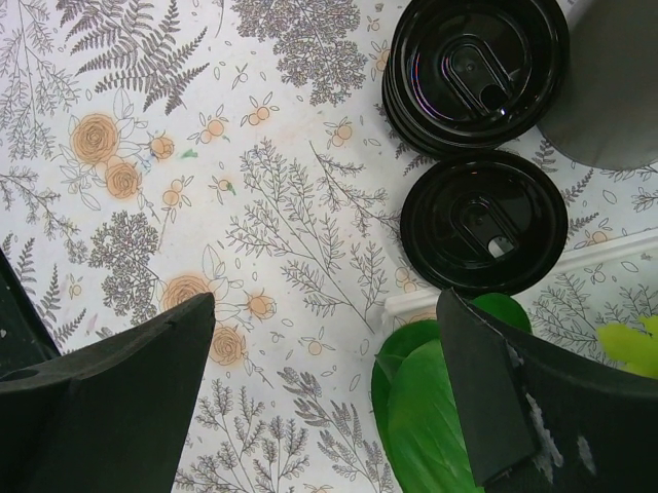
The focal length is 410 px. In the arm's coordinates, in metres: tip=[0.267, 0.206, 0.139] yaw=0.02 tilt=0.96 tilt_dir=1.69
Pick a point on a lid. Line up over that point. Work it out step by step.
Lid: at (483, 223)
Spot straight below the gripper: (355, 295)
Offset right in the image ~ 0.080 m
Offset up in the image ~ 0.043 m
Image right, in the arm's axes = (cos(yaw), sin(yaw)) = (cos(0.02), sin(0.02)) = (1.000, 0.020)
Image up, in the arm's axes = (-sin(yaw), cos(yaw)) = (-0.020, 1.000)
Move = offset right * image right + offset up * image up = 0.080 * (1.000, 0.020) + 0.043 * (-0.020, 1.000) = (0.079, 0.045) m
Target = tip + move = (0.267, 0.206) + (0.079, 0.045) = (0.346, 0.251) m
Distance to move = sqrt(0.079**2 + 0.045**2) = 0.091 m
Lined up already (within 0.02 m)? 0.091 >= 0.02, so no
